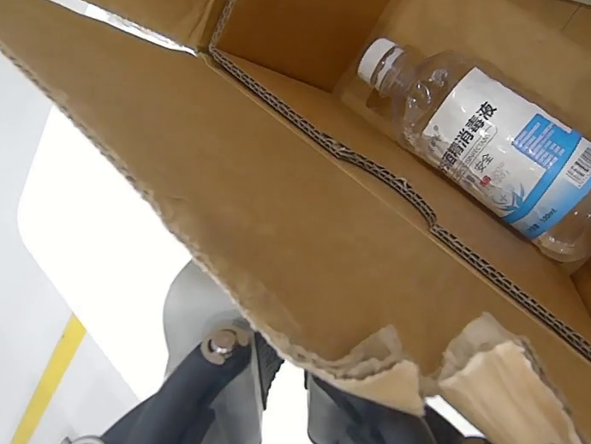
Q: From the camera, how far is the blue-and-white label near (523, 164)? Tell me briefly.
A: About 8.6 in from the camera.
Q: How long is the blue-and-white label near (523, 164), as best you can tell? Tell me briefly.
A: 3.5 in or so.
